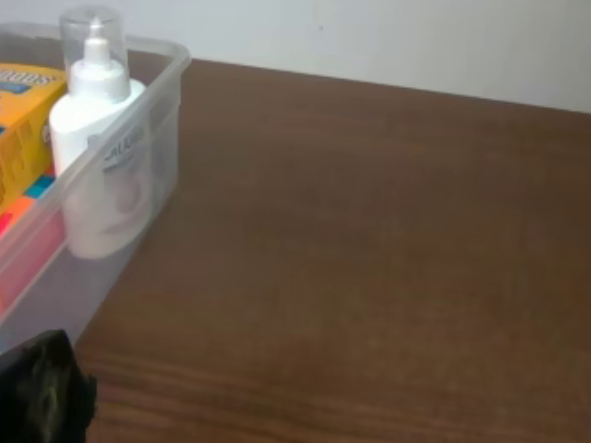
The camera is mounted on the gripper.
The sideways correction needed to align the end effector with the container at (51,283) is 0.139 meters left.
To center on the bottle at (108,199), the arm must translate left.
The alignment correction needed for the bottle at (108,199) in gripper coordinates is 0.133 meters left and 0.082 meters down.
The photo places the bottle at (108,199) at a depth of 0.308 meters.
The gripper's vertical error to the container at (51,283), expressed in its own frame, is 0.094 meters down.
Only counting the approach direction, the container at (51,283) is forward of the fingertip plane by 0.141 meters.
